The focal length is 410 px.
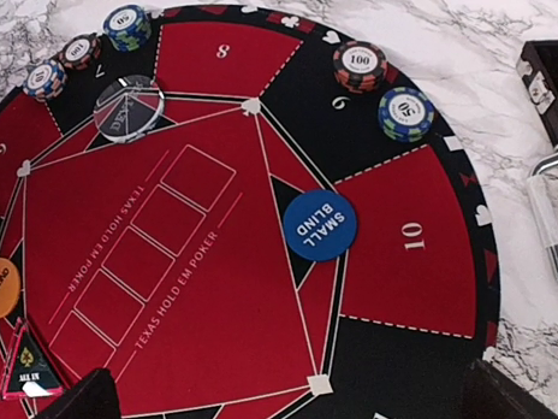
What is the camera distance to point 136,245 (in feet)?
0.918

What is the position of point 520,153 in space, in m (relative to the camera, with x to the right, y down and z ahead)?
(0.184, -0.041, 0.279)

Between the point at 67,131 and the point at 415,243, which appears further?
the point at 67,131

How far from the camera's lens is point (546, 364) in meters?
0.226

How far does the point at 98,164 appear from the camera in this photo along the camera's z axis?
1.003ft

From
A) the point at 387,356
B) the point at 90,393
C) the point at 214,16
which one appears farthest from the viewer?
the point at 214,16

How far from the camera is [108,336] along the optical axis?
259 millimetres

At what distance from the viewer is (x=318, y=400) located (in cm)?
23.5

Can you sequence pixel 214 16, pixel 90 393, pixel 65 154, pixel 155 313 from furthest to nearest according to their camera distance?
1. pixel 214 16
2. pixel 65 154
3. pixel 155 313
4. pixel 90 393

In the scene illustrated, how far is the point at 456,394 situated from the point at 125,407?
8.33 inches

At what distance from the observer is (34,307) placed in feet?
0.886

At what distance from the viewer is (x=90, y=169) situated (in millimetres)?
305

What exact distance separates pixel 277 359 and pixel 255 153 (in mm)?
142

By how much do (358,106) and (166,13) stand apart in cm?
20.9

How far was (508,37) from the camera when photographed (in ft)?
1.044

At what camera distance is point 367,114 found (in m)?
0.298

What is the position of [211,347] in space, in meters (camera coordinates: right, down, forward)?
(-0.043, 0.087, 0.252)

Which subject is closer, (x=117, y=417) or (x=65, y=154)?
(x=117, y=417)

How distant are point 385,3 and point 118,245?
30.7 centimetres

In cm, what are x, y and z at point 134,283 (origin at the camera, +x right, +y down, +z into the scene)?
(-9.9, 5.1, 27.0)

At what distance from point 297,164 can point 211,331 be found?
12.8 cm

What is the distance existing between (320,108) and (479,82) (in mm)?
137

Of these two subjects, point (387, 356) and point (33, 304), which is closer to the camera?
point (387, 356)
